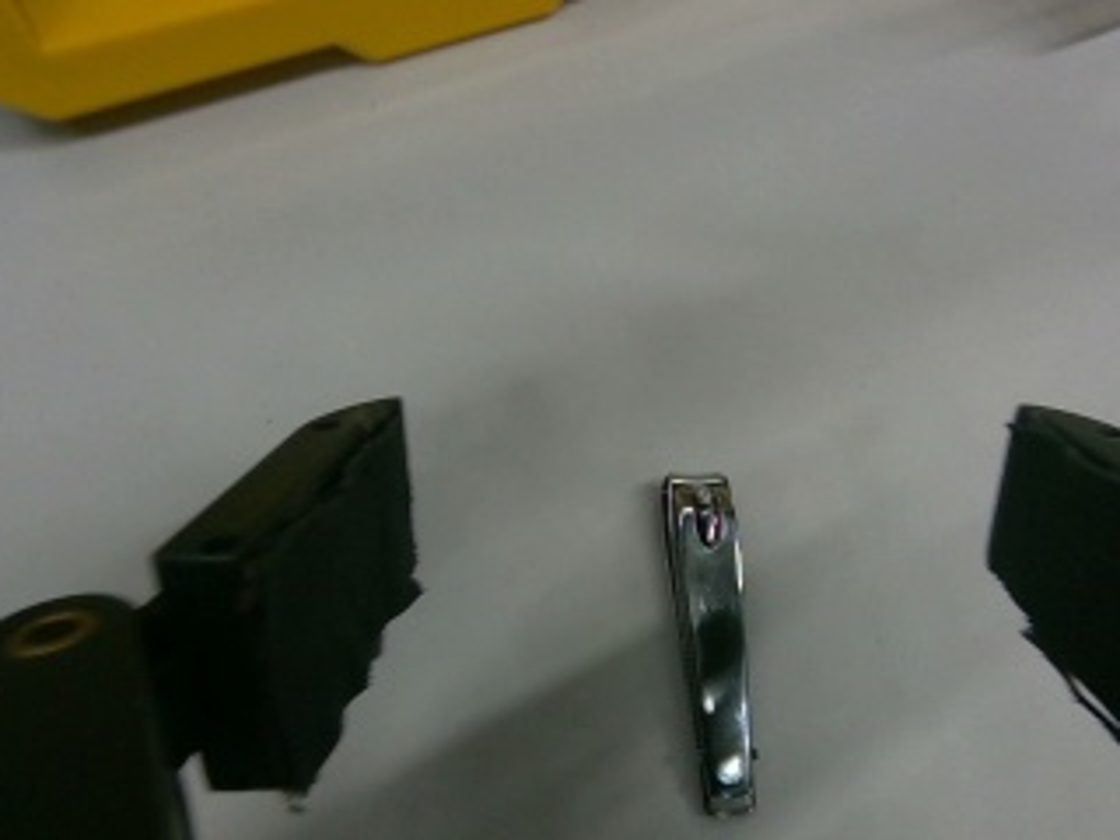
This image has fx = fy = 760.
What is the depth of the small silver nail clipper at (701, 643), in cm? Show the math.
True size: about 1.1 cm
Endpoints: (679, 646), (742, 640)
Apparent size = sqrt((742 - 679)^2 + (646 - 640)^2) = 63 px
Depth = focal length * true size / apparent size = 760 * 1.1 / 63 = 13.3 cm
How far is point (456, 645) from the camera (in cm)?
13.0
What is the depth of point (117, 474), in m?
0.13
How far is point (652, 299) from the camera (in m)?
0.17
